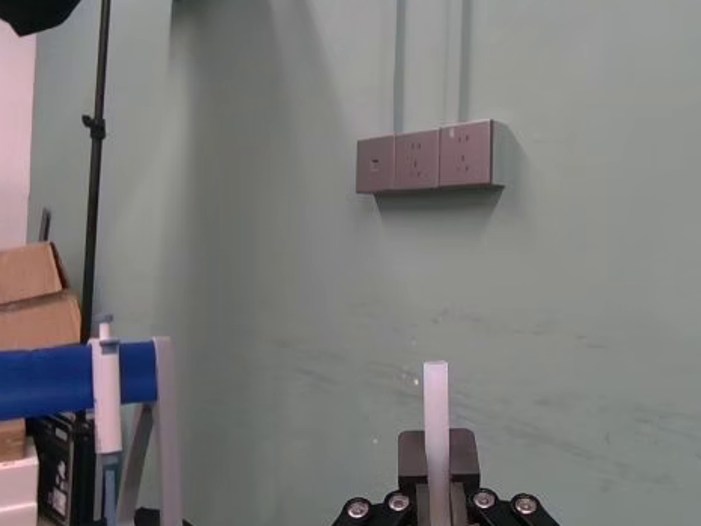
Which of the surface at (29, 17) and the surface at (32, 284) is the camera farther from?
the surface at (32, 284)

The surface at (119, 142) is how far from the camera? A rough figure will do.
178 cm

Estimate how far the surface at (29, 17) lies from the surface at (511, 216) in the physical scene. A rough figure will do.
99 cm

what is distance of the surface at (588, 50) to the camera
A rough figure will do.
69 cm

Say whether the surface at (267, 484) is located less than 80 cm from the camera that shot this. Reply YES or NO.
NO

